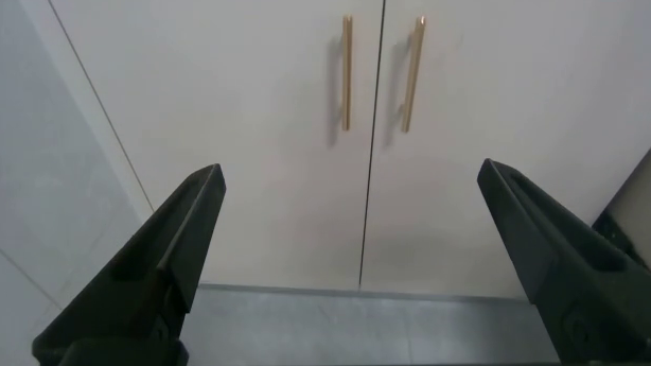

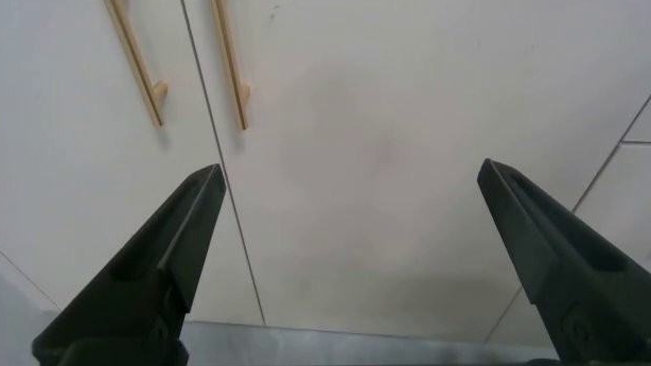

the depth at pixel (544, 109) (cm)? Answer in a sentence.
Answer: Looking through the camera, pixel (544, 109) is about 30.9 cm away.
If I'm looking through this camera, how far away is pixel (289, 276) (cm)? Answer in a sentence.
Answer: The range from the camera to pixel (289, 276) is 52.6 cm.
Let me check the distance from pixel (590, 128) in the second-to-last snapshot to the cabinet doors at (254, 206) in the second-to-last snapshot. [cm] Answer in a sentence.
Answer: A straight line from pixel (590, 128) in the second-to-last snapshot to the cabinet doors at (254, 206) in the second-to-last snapshot would be 55.3 cm long.
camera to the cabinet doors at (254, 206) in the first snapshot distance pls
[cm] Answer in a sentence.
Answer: From the lens, the cabinet doors at (254, 206) in the first snapshot is about 63.8 cm away.
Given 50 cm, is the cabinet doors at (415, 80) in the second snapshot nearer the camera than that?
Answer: yes
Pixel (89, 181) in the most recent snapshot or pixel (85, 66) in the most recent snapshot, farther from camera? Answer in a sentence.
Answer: Between pixel (89, 181) in the most recent snapshot and pixel (85, 66) in the most recent snapshot, the one lying at greater depth is pixel (89, 181) in the most recent snapshot.
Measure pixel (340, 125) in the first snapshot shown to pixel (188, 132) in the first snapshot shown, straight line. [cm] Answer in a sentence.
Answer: Going straight from pixel (340, 125) in the first snapshot shown to pixel (188, 132) in the first snapshot shown covers 23.3 cm.
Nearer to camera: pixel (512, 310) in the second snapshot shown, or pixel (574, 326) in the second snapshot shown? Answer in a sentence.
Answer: In the depth comparison of pixel (512, 310) in the second snapshot shown and pixel (574, 326) in the second snapshot shown, the closer one is pixel (574, 326) in the second snapshot shown.
